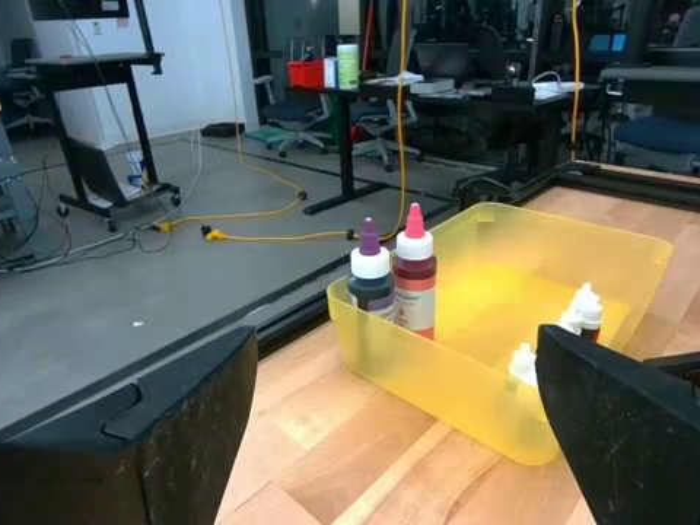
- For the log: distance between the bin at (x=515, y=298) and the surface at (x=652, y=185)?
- about 42.1 cm
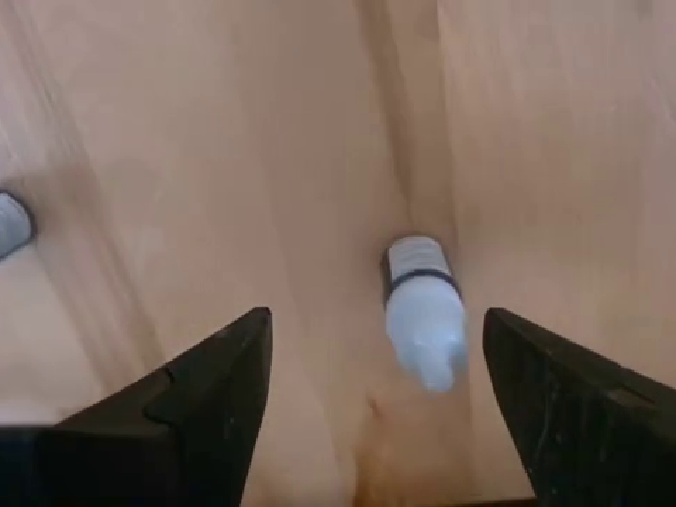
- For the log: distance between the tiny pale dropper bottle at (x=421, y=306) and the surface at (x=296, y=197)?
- about 4.6 cm
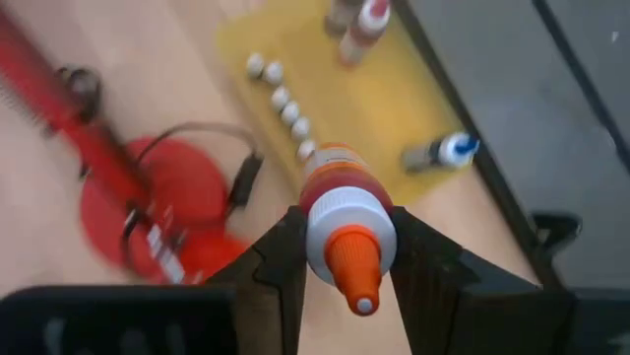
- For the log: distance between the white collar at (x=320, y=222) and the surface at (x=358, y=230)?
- about 1.1 cm
